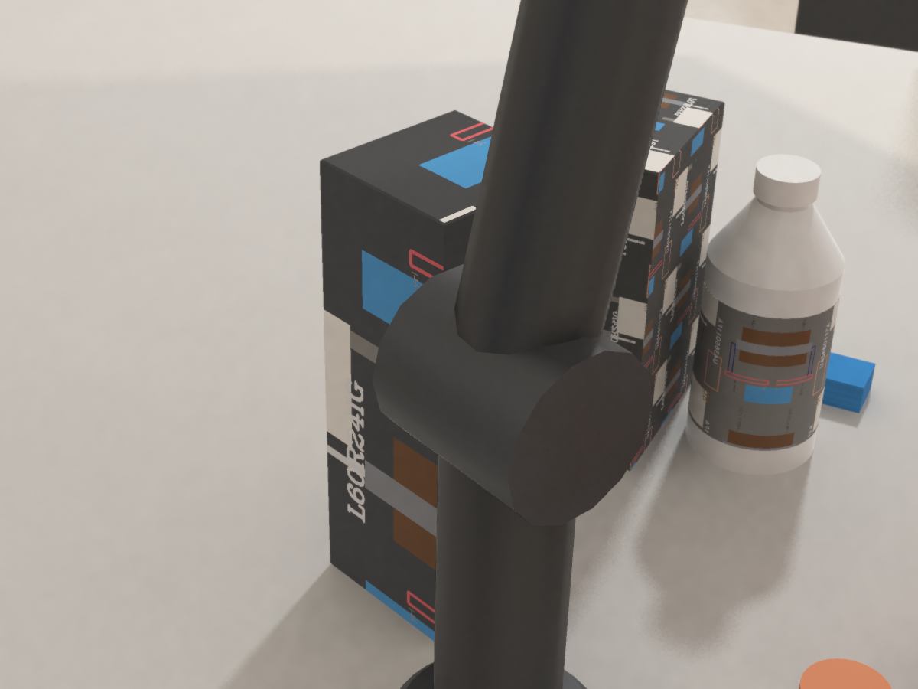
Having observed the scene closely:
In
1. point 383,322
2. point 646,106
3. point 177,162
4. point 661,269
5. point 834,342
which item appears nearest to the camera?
point 646,106

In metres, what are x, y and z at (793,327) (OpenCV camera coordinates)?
(0.158, -0.008, 0.764)

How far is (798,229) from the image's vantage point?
2.474ft

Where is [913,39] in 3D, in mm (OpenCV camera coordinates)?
(665, -447, 2368)

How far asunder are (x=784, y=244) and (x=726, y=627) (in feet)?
0.59

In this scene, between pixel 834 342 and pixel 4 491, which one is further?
pixel 834 342

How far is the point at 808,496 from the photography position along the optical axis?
0.80 m

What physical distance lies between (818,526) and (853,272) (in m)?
0.26

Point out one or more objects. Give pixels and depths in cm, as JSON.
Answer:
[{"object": "block", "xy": [848, 382], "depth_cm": 85.4}]

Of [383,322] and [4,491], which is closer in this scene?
[383,322]

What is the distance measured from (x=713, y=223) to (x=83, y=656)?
1.702 ft

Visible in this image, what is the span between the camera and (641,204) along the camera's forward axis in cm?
73.3

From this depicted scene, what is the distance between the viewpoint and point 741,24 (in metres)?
3.02

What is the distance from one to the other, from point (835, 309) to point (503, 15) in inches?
24.87

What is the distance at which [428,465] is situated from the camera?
656 mm

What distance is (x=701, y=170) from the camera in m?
0.78

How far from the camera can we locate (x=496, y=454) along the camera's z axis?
1.642 feet

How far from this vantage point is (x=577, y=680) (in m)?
0.64
